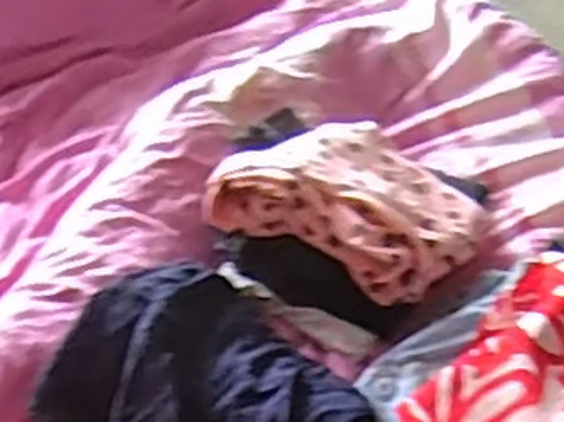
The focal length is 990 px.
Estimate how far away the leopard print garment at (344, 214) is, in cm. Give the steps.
Endpoints: (232, 155), (465, 262)
Physical size ≈ 24.1 cm
Size in the image = √((465 − 232)² + (262 − 155)²) = 256 px
Distance = focal length × physical size / size in the image = 990 × 24.1 / 256 = 93.2 cm
